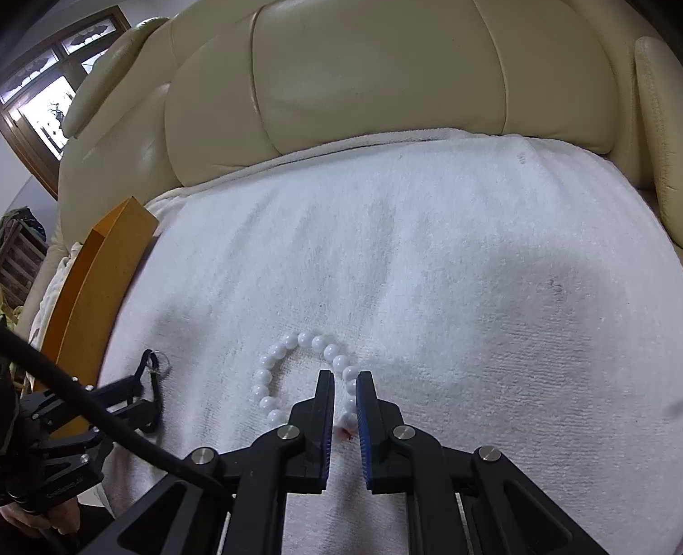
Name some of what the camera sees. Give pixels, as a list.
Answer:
- white bead bracelet (287, 376)

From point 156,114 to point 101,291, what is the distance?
1.210 ft

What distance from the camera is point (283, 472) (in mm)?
59

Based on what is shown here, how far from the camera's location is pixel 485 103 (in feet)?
0.732

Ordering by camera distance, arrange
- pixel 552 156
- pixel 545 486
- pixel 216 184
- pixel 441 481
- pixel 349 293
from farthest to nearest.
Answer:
pixel 216 184, pixel 552 156, pixel 349 293, pixel 545 486, pixel 441 481

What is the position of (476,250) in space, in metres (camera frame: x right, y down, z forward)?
(0.083, -0.018, 0.157)

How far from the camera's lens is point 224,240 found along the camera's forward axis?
24.5cm

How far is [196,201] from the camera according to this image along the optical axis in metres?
0.343

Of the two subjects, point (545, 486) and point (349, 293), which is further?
point (349, 293)

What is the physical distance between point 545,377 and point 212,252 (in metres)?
0.270

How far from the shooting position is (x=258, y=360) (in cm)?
15.8

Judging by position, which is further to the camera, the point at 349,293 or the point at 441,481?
the point at 349,293

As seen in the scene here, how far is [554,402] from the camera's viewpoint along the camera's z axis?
93mm

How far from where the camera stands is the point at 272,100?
0.890 feet

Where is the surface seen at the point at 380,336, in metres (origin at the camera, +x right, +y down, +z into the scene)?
(0.021, 0.032, 0.146)

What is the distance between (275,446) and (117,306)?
32.2cm

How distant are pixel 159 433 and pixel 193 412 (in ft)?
0.141

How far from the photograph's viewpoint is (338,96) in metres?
0.256
